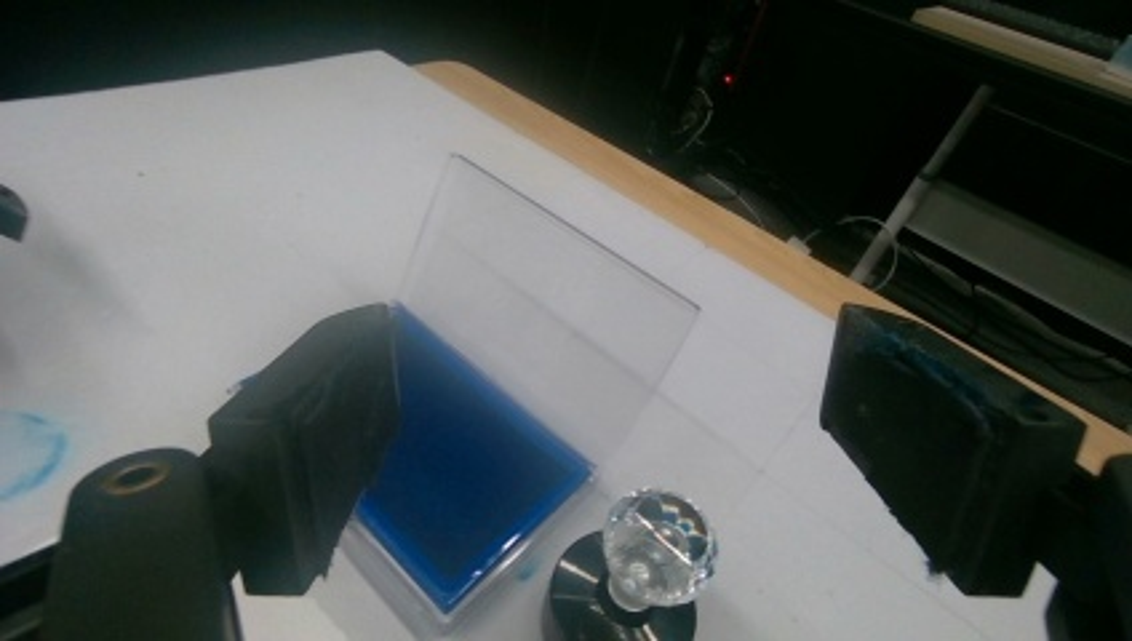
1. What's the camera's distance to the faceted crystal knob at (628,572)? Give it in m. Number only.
0.17
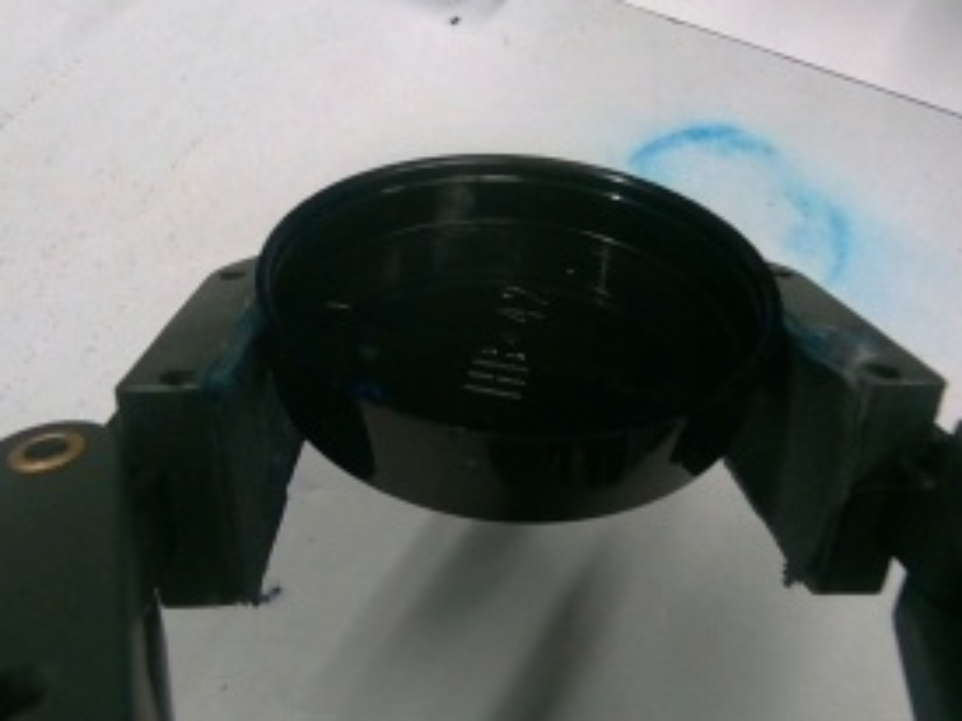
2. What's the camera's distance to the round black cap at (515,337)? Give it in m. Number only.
0.10
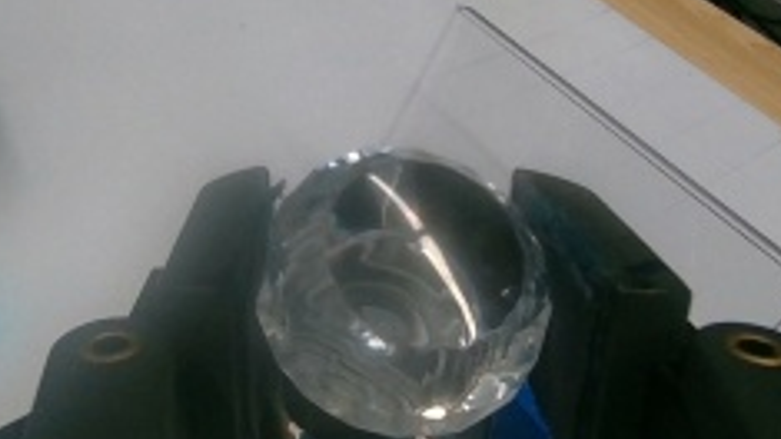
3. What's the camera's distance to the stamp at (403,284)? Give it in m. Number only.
0.09
